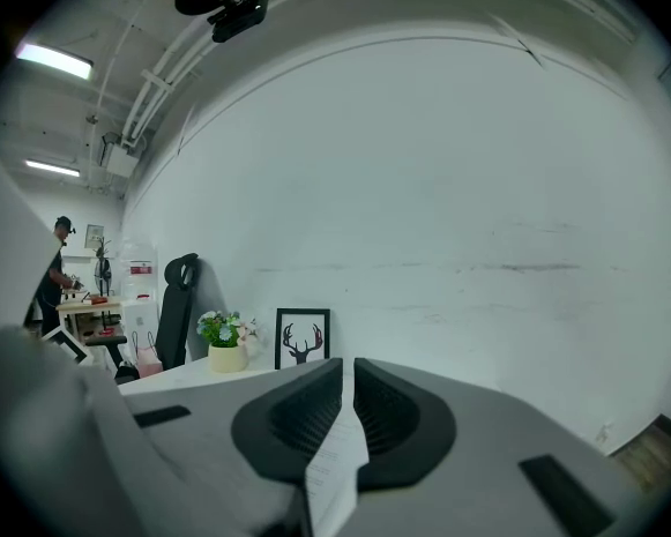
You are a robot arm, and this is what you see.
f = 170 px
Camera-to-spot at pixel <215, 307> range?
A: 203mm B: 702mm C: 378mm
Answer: B: 702mm
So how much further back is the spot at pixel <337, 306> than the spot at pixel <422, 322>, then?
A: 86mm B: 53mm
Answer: A: 86mm
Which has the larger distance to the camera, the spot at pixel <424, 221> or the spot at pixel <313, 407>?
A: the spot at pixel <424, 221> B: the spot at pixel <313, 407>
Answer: A: the spot at pixel <424, 221>
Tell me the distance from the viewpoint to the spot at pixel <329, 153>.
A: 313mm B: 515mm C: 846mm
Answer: B: 515mm
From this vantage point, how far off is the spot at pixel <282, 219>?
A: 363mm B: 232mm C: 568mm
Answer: C: 568mm
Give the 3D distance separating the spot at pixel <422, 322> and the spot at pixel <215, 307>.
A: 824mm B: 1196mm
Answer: A: 824mm
